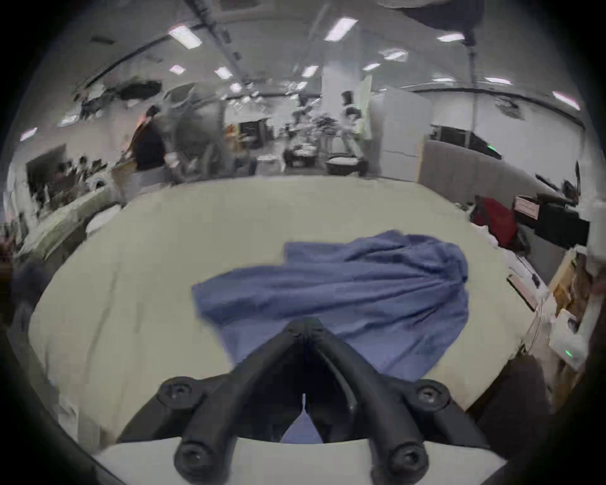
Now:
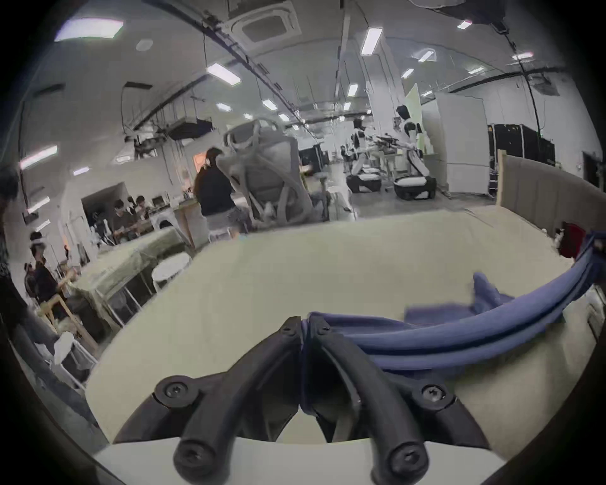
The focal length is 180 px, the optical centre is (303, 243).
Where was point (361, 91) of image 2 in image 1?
[318, 74]
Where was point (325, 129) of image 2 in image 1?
[275, 105]
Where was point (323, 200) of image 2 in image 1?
[247, 163]
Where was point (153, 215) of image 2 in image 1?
[90, 177]
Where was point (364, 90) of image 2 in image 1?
[320, 73]
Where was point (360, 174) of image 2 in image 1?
[296, 150]
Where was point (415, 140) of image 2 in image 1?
[353, 124]
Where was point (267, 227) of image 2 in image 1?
[191, 180]
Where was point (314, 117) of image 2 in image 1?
[266, 92]
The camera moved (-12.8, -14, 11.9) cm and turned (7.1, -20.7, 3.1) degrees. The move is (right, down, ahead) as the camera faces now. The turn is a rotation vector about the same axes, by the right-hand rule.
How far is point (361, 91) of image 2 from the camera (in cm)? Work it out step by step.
Same point in image 1: (318, 74)
Lens distortion: too large to triangulate
Estimated depth: about 499.2 cm
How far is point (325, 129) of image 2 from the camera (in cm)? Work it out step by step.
Same point in image 1: (275, 105)
Lens distortion: too large to triangulate
Estimated depth: about 625.0 cm
